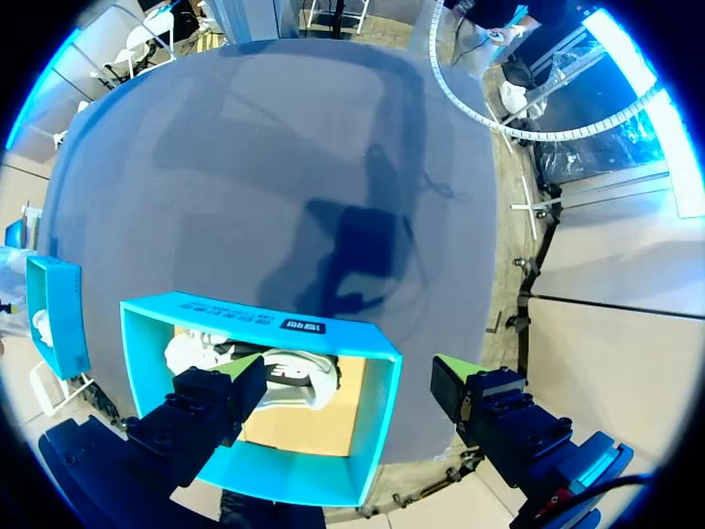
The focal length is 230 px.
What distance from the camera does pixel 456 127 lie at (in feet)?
1.283

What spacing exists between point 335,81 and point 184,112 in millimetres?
344

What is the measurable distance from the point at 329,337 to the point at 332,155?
0.293 metres

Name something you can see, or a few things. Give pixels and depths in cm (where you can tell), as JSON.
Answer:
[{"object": "white shoe", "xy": [286, 369]}, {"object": "box", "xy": [376, 381], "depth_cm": 28.8}]

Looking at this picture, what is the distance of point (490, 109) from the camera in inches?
49.07

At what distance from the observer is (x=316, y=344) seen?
23.0cm

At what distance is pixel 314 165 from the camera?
0.362m

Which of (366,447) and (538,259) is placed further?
(538,259)

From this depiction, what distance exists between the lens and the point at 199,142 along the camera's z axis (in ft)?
1.106

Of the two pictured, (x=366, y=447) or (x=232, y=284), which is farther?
(x=232, y=284)

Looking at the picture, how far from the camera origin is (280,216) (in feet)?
1.169

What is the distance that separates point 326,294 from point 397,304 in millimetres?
117

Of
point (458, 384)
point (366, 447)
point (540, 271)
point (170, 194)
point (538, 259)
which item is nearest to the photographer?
point (458, 384)

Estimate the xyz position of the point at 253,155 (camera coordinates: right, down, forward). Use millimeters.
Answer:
(-170, -201, 350)

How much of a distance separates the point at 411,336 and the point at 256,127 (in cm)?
47.4

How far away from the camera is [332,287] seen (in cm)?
36.6

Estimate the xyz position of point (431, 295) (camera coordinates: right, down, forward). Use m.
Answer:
(0.139, 0.045, 0.383)

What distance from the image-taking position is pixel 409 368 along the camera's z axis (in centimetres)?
38.1
